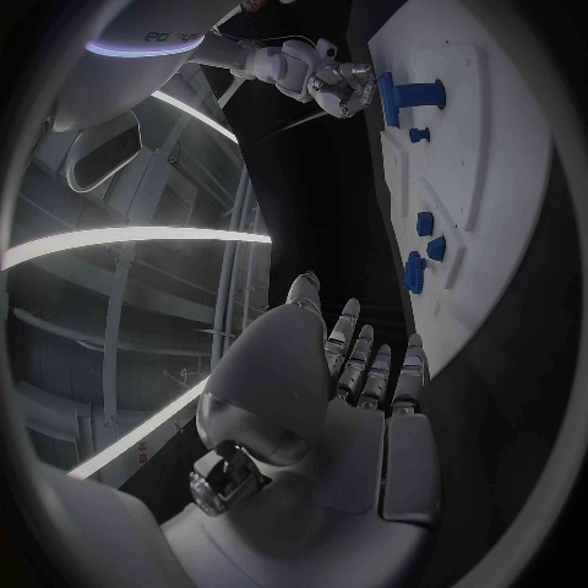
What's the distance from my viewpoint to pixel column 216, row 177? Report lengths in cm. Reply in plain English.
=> Along the camera's viewing axis, pixel column 216, row 177 is 247.7 cm out.
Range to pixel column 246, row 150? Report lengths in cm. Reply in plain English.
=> The estimated depth of pixel column 246, row 150 from the camera is 131.2 cm.
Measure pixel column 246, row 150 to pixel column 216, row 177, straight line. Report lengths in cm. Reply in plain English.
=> Taking depth into account, pixel column 246, row 150 and pixel column 216, row 177 are 161.4 cm apart.
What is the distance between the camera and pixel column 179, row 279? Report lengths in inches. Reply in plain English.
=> The distance from the camera to pixel column 179, row 279 is 79.2 in.
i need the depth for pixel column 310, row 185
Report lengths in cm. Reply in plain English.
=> Relative to the camera, pixel column 310, row 185 sits at a depth of 133.0 cm.
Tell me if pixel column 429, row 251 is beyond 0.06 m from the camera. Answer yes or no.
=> yes
